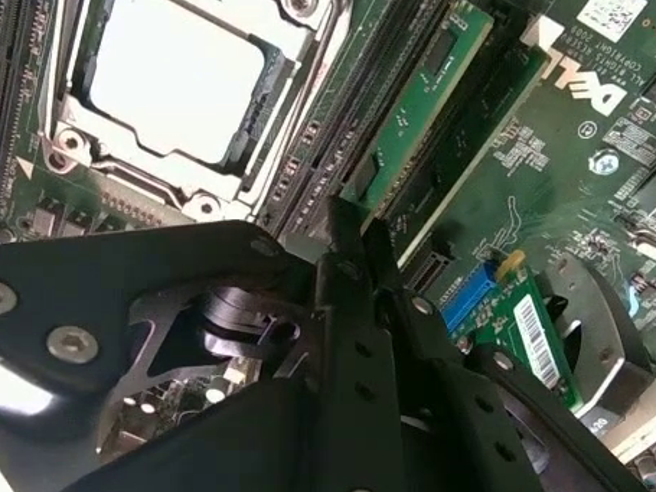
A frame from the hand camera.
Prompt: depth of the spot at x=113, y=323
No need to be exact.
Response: Roughly 8 centimeters

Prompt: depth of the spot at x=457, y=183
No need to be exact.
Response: Roughly 15 centimeters

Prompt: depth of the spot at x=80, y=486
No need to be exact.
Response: Roughly 6 centimeters

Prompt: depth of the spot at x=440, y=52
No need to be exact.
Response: Roughly 15 centimeters

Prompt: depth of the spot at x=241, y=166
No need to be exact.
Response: Roughly 18 centimeters

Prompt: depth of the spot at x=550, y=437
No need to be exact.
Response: Roughly 11 centimeters

